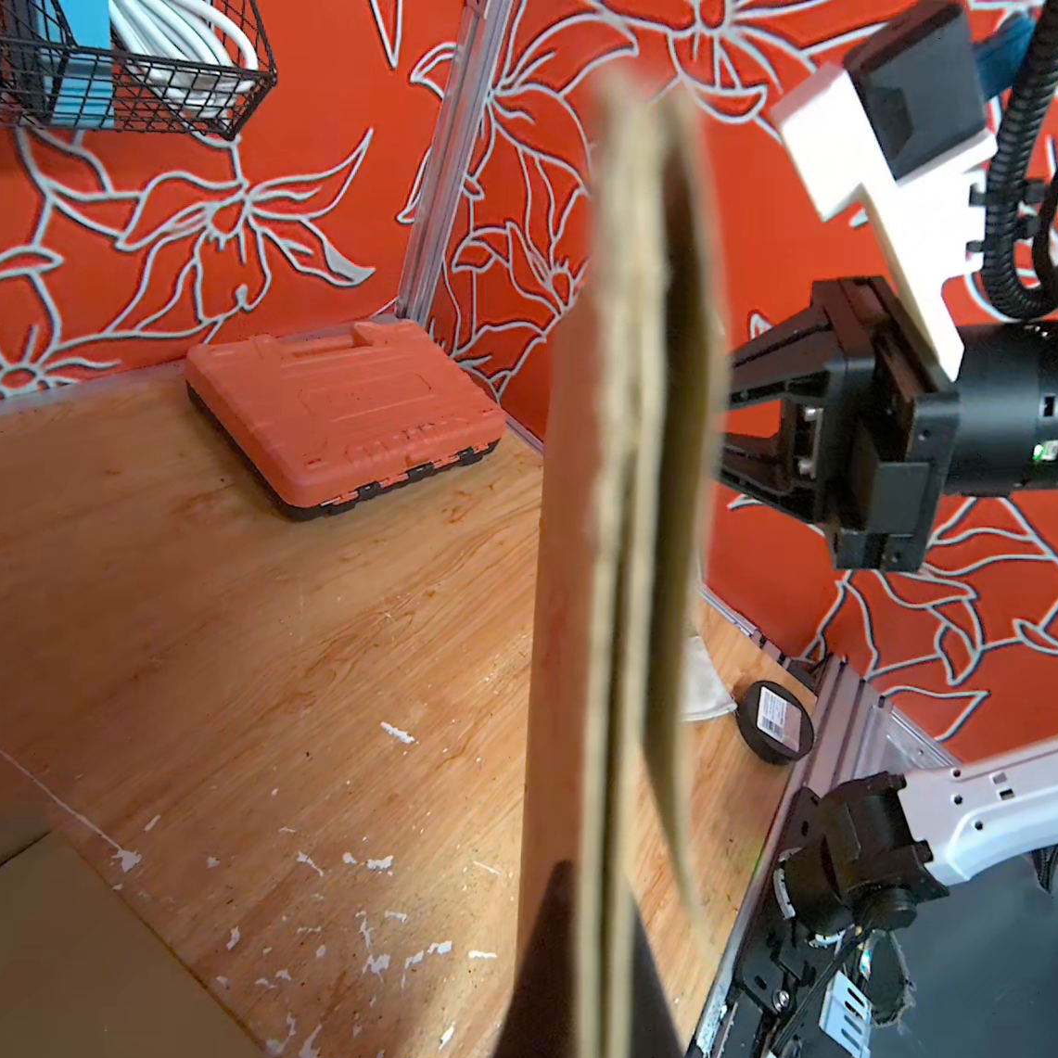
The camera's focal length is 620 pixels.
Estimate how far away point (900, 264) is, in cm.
20.4
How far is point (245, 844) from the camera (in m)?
0.398
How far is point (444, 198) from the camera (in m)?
0.803
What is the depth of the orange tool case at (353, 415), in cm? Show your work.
True span ≈ 27.2 cm
Edges: (229, 435), (487, 394)
Apparent span = √((487 − 229)² + (435 − 394)²) = 261 px
Depth = focal length × true span / apparent span = 620 × 27.2 / 261 = 64.6 cm
